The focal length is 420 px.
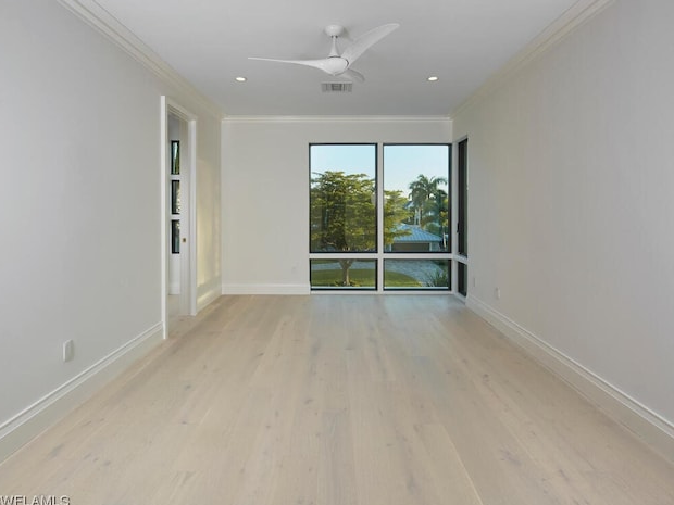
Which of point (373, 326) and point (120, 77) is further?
point (373, 326)

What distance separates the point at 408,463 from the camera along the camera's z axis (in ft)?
6.56

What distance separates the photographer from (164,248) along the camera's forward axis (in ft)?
13.1

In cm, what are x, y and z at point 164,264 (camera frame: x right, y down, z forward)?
(-163, 11, 400)

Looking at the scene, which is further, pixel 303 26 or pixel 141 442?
pixel 303 26

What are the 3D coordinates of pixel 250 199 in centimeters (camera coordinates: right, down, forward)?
(-127, -78, 623)

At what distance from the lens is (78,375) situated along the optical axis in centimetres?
269

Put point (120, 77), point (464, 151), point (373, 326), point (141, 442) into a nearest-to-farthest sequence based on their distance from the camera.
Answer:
point (141, 442)
point (120, 77)
point (373, 326)
point (464, 151)

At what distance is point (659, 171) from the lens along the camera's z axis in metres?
2.16

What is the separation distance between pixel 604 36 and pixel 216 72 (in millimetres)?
3235

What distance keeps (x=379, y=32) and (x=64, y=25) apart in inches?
75.8

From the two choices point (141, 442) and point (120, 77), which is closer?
point (141, 442)

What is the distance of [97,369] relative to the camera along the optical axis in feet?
9.48

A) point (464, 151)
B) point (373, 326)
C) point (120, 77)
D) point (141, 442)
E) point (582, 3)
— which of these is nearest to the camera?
point (141, 442)

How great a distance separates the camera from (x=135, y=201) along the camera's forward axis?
3.47m

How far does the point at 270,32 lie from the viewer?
10.5 ft

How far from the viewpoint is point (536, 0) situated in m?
2.72

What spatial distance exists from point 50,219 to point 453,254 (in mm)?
5032

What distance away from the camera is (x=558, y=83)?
315cm

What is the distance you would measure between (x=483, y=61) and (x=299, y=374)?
3161mm

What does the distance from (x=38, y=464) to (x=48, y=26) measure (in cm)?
233

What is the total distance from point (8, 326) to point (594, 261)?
132 inches

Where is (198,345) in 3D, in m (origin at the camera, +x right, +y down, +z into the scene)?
(-1.26, 0.85, 3.83)
